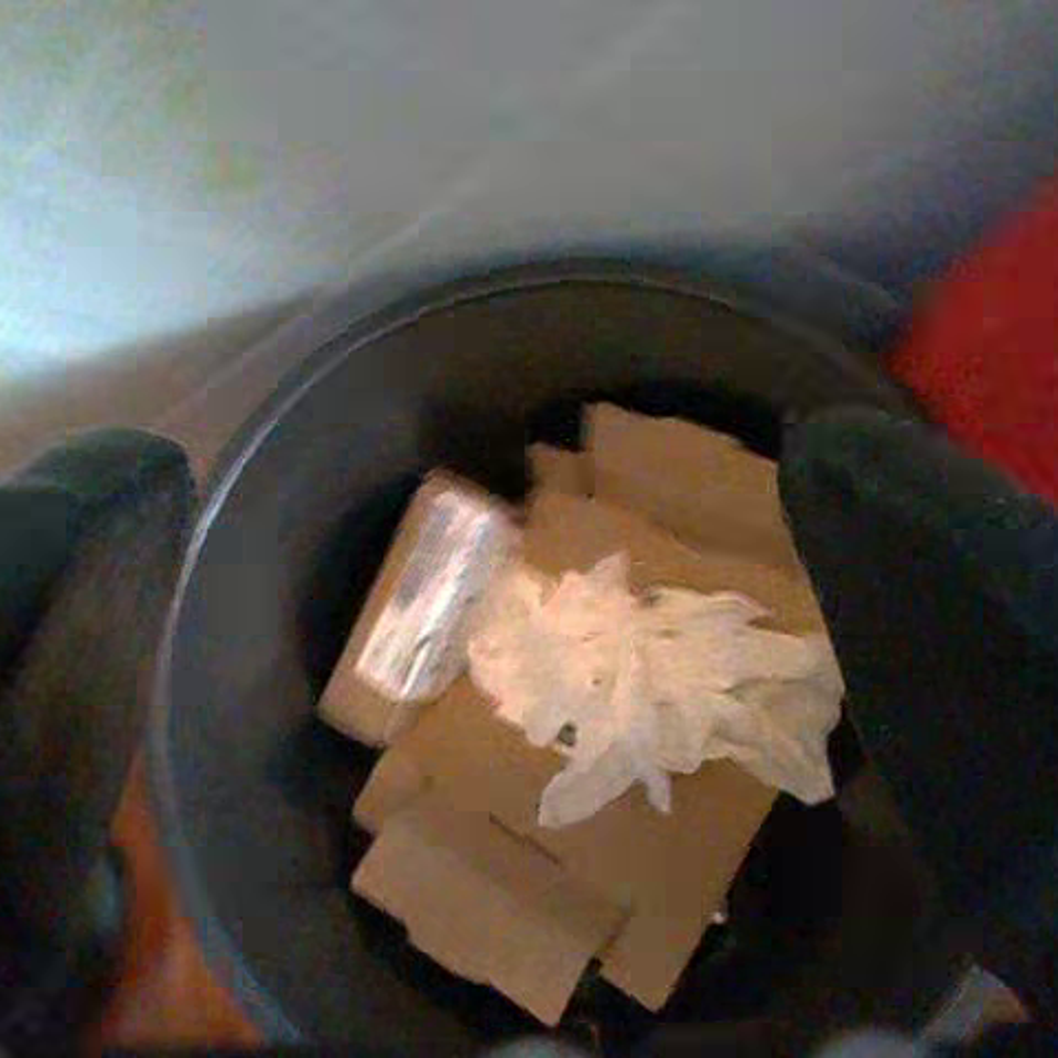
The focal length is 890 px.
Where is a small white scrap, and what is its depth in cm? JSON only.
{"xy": [649, 688], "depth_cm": 37.1}
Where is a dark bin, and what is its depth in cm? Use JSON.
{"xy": [316, 463], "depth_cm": 33.5}
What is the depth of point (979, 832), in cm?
7.0
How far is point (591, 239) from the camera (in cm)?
30.8
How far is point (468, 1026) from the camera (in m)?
0.313
